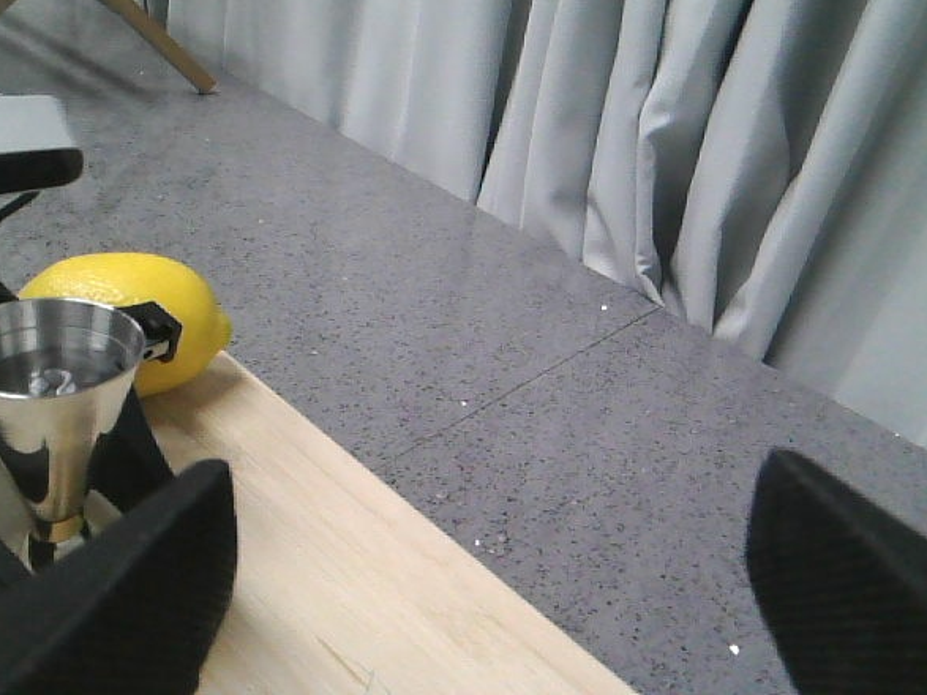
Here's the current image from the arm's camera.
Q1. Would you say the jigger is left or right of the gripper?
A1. left

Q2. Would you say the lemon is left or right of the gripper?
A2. left

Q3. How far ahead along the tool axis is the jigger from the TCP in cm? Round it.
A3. 10cm

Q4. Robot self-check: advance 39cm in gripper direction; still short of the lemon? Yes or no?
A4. no

